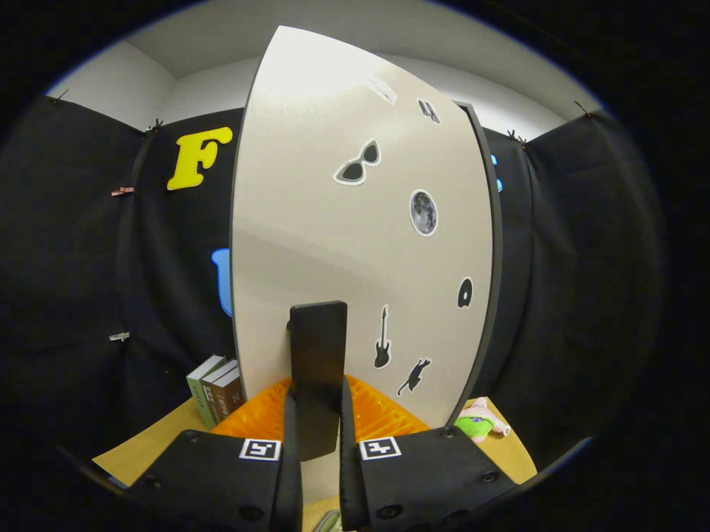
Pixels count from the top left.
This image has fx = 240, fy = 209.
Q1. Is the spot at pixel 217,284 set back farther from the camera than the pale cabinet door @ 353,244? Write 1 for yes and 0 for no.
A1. 1

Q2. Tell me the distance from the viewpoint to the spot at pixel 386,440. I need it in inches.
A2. 2.5 in, roughly.

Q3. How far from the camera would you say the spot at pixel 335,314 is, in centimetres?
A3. 11.9 cm.

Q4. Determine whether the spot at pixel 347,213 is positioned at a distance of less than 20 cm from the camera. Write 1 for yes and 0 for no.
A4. 1

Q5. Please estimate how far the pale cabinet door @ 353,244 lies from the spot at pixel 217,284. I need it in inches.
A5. Around 28.3 in.

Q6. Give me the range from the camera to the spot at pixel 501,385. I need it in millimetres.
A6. It's roughly 849 mm from the lens.

